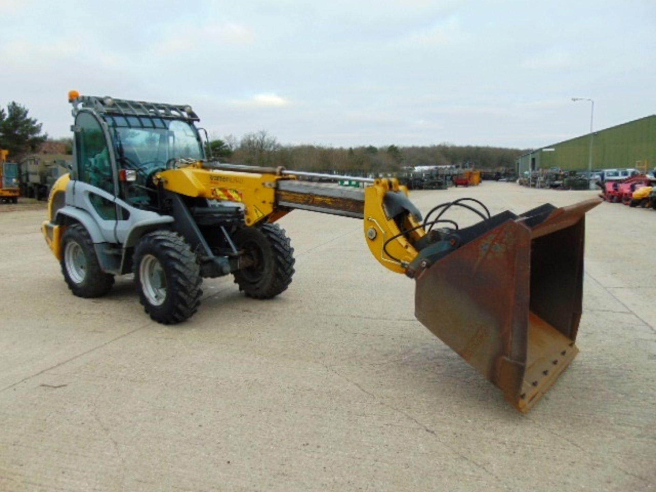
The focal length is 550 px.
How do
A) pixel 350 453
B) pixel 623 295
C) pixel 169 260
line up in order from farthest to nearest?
pixel 623 295
pixel 169 260
pixel 350 453

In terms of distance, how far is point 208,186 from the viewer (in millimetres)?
6199

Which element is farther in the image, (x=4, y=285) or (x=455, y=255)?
(x=4, y=285)

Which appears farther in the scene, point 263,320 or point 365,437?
point 263,320

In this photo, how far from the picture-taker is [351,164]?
45.9 meters

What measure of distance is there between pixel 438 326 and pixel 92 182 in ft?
16.3

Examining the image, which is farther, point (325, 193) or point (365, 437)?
point (325, 193)

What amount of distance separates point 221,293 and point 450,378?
385cm

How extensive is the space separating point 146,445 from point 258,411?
31.6 inches

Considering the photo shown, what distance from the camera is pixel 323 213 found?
543 cm

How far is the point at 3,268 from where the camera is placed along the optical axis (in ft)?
31.2

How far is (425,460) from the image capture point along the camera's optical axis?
3.30 meters

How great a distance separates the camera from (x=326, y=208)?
5.35 meters

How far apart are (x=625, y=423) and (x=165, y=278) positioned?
4.37m

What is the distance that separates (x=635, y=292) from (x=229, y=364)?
5.83 m

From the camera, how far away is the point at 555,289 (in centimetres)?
479

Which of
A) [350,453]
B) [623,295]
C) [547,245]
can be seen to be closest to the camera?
[350,453]

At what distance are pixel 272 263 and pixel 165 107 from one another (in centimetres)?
258

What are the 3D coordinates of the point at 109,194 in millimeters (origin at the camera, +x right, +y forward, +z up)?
(-2619, 6609, 621)

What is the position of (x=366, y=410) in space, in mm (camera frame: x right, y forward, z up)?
(274, 3953, -1184)

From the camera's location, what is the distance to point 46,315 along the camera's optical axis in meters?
6.39

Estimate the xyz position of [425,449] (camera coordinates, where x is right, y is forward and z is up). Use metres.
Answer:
(0.61, 3.42, -1.26)

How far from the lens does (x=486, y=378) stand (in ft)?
12.7
